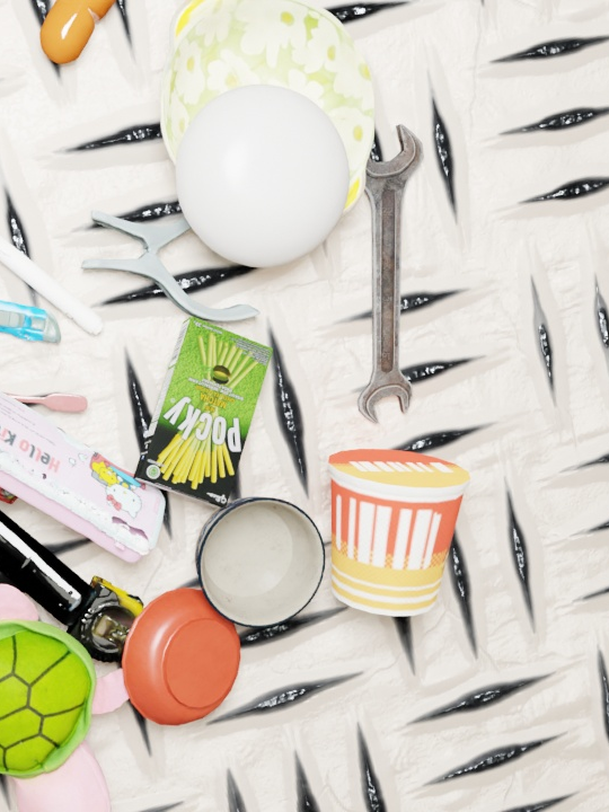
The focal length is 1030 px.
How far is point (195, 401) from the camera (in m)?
0.889
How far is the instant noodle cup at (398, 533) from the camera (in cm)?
92.8
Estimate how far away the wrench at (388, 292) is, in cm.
95.5
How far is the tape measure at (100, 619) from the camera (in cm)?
91.2
